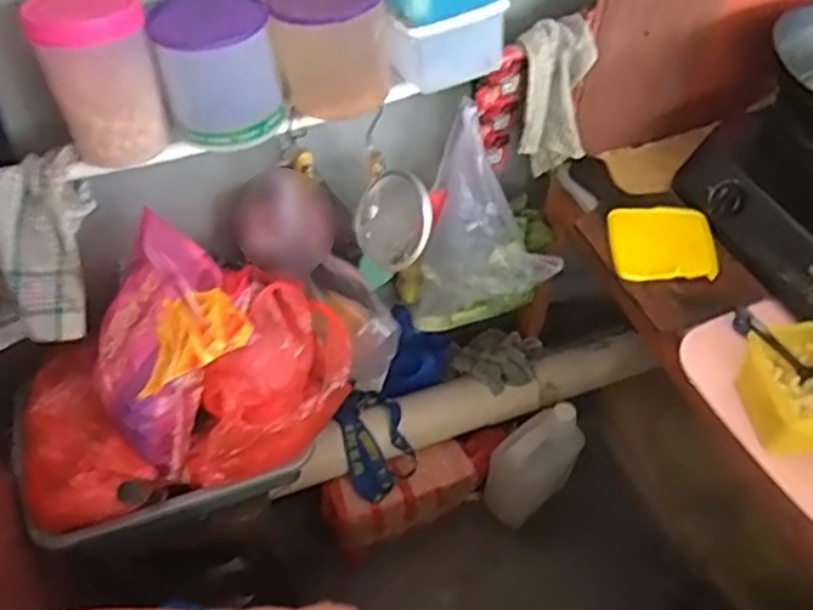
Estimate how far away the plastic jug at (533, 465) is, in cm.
151.3
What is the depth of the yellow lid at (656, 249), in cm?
104.5
